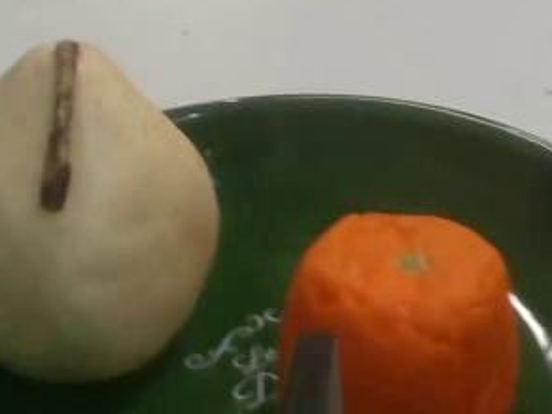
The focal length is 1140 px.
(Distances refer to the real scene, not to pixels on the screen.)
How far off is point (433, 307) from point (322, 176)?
0.400ft

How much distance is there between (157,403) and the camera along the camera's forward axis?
320 mm

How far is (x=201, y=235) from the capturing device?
31.1cm

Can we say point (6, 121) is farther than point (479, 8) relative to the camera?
No

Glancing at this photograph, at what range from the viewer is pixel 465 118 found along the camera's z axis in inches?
14.80

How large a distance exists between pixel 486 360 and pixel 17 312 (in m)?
0.117

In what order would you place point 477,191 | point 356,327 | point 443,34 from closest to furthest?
point 356,327 → point 477,191 → point 443,34

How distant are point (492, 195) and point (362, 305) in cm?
11.0

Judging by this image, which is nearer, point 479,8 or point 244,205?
point 244,205

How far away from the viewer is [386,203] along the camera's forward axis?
1.242ft

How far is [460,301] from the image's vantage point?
27.2 cm

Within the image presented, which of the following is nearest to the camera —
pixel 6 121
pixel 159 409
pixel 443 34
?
pixel 6 121

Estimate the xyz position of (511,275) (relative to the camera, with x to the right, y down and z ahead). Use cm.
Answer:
(7.2, 2.1, 34.9)

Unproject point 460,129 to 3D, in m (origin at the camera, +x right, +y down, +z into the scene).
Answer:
(0.061, -0.026, 0.374)

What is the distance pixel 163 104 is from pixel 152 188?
0.174 metres

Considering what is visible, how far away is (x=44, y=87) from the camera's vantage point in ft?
0.937

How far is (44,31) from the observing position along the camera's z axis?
1.710 ft

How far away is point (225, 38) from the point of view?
1.671 feet

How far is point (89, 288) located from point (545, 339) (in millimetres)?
131

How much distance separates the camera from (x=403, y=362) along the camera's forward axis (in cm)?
26.5

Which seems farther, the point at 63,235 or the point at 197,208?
the point at 197,208

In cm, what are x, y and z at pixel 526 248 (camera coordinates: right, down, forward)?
(7.8, 1.3, 35.0)

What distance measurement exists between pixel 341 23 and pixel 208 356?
229 mm
